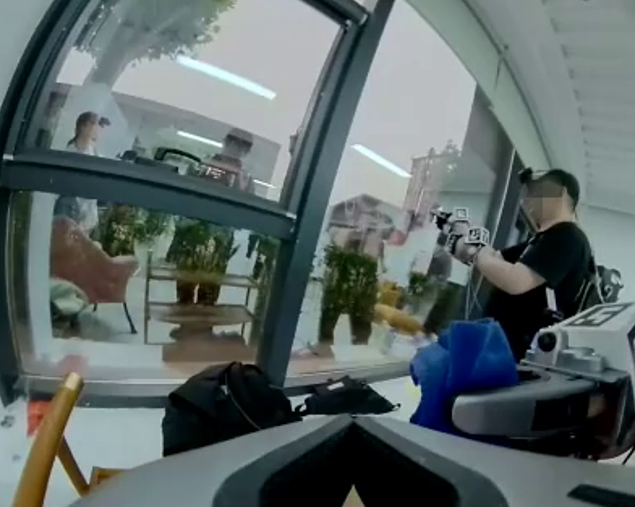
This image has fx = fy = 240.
1. quick q: point x=318, y=371 farther from cam than point x=175, y=264?
1. No 2. Yes
2
2. Tell me the distance from the viewpoint to point x=127, y=198.
1. 973 mm 2. 2913 mm 3. 562 mm 4. 1684 mm
3
3. Is point x=204, y=287 less than 300 mm from the camera?
1. Yes 2. No
2
4. How far away does point x=423, y=235 sit from the point where this was shot?
1. 2766 mm 2. 611 mm 3. 1300 mm
3
5. How far from the camera would you say point x=350, y=99 is?
1. 350 mm 2. 762 mm
2
6. Measure the straight-line distance from point x=127, y=198 to point x=326, y=276.
1. 734 mm 2. 1388 mm
1
